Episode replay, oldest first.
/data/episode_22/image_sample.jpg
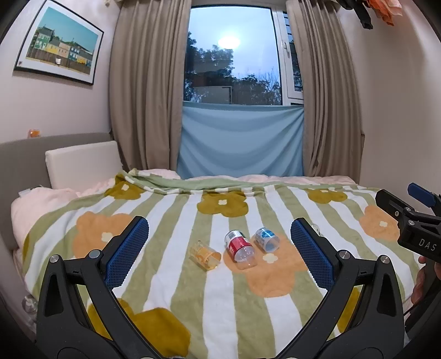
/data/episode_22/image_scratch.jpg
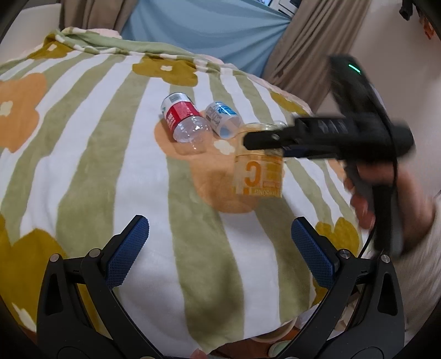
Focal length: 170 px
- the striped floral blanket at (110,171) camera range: 7.7in.
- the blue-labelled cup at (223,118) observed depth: 13.2in.
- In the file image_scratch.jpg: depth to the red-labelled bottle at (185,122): 10.4in.
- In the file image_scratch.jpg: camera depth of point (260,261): 7.8in.
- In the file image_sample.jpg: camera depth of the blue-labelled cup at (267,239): 18.5in.
